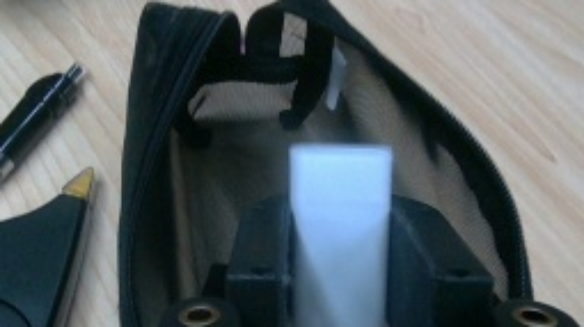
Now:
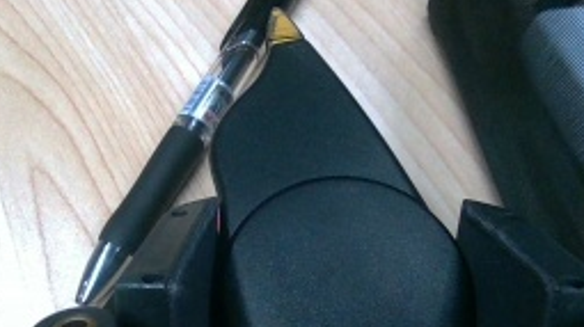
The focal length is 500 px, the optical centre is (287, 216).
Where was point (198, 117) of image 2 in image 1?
out of view
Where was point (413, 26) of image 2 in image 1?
hidden
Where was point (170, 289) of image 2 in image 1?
on the gripper
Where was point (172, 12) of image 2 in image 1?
out of view
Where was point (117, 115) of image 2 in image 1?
out of view
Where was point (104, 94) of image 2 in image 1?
out of view
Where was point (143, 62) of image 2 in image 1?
out of view
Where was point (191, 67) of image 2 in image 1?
out of view
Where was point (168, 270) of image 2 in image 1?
on the gripper
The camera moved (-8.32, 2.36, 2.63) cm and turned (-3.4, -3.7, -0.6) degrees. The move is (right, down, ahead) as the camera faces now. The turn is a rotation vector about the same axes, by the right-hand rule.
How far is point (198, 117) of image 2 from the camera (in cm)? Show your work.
In image 1: out of view, so can't triangulate
Depth ≈ 14.3 cm
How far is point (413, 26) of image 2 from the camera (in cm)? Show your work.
In image 1: hidden, so can't triangulate
Depth ≈ 18.0 cm
